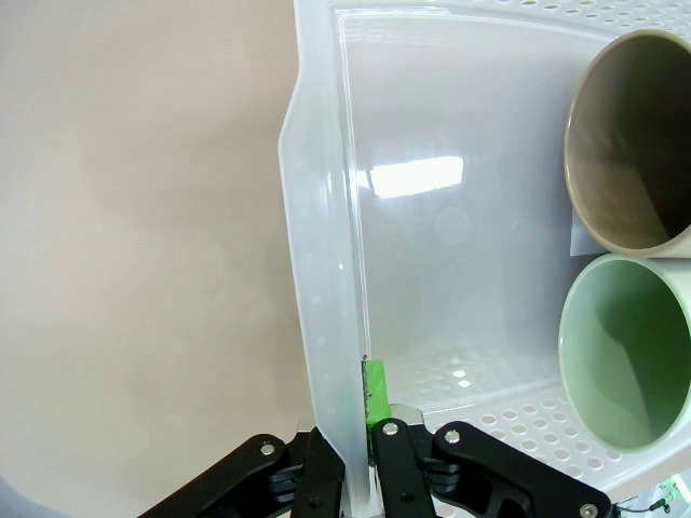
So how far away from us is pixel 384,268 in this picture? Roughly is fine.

19 cm

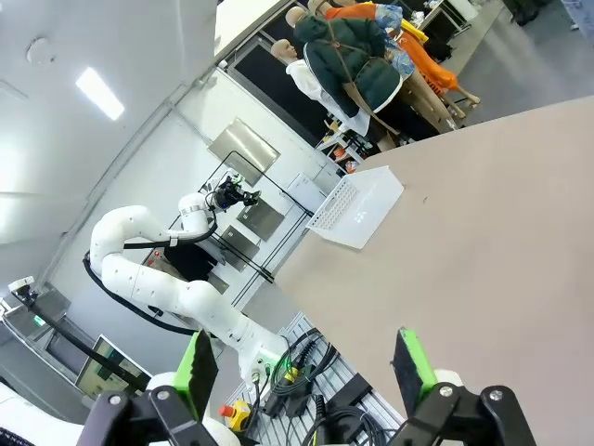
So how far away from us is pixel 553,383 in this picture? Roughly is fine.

24 cm

